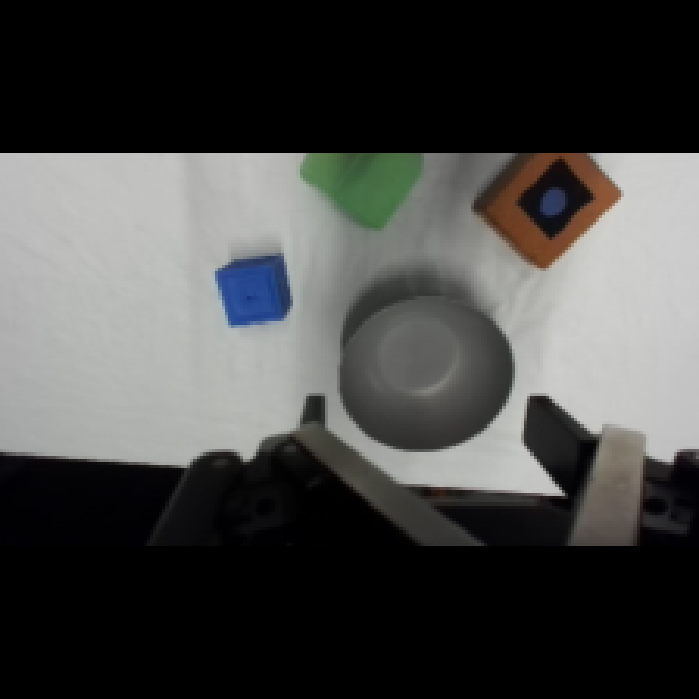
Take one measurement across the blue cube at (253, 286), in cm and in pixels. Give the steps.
Actual size ≈ 6.0 cm
Opposite edges: (249, 261), (259, 323)
Size in the image = √((259 − 249)² + (323 − 261)²) = 63 px
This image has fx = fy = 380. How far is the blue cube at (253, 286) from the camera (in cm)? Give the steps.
Distance from the camera = focal length × actual size / size in the image = 380 × 6.0 / 63 = 36.2 cm
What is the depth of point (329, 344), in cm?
43.8
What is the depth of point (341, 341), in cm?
43.6
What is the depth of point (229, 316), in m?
0.37
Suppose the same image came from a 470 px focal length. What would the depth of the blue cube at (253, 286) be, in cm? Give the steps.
Distance from the camera = focal length × actual size / size in the image = 470 × 6.0 / 63 = 44.8 cm
